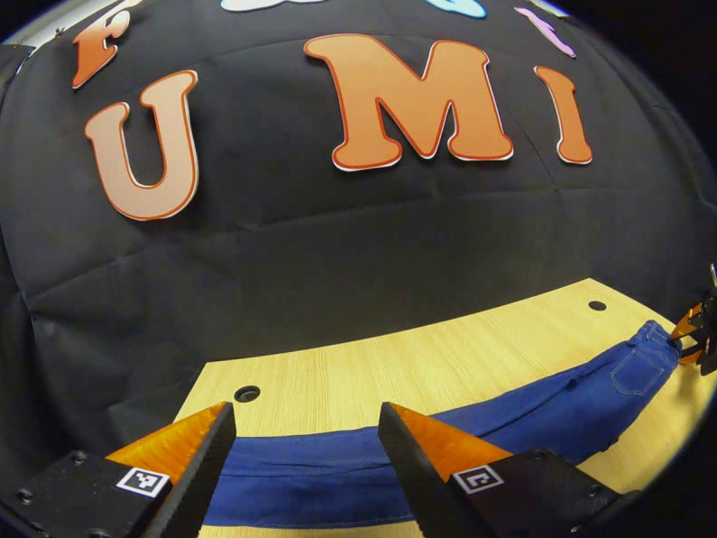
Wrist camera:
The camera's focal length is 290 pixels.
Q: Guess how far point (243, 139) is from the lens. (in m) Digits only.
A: 0.427
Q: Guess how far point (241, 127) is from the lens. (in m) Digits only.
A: 0.416
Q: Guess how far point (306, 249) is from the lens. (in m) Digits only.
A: 0.548
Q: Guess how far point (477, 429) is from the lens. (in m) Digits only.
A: 0.361
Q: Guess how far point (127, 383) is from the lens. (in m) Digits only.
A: 0.526
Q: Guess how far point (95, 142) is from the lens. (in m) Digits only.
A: 0.357
